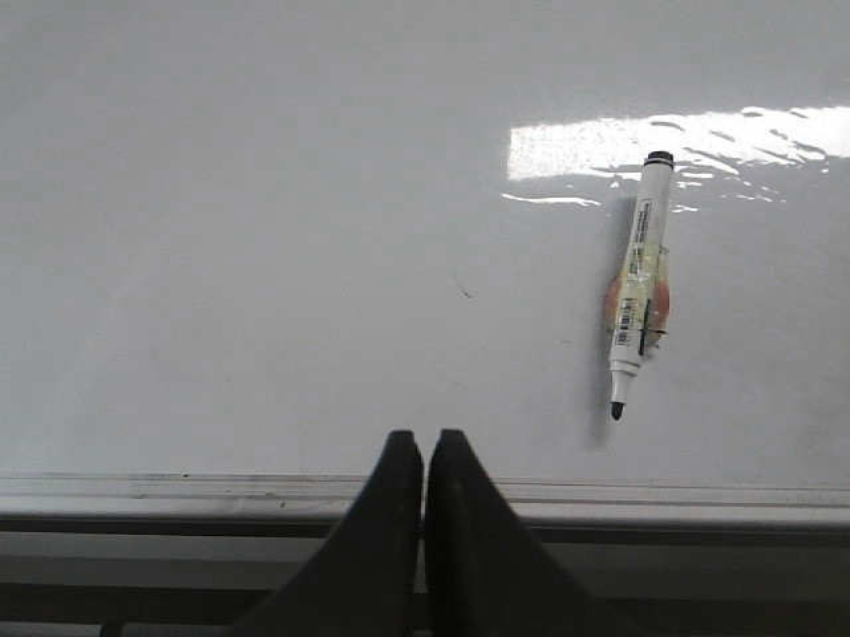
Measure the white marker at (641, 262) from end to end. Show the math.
Physical size ≈ 14.1 cm
Edge pixels: (615, 418), (661, 152)
Size in the image = √((661 − 615)² + (418 − 152)²) = 270 px
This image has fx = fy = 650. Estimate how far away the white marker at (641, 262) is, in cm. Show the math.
Depth = focal length × physical size ÷ size in the image = 650 × 14.1 ÷ 270 = 33.9 cm
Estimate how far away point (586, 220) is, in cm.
35.3
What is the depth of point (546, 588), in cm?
7.0
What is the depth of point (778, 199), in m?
0.355
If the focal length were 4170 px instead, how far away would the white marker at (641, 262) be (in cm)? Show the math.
Depth = focal length × physical size ÷ size in the image = 4170 × 14.1 ÷ 270 = 217.8 cm
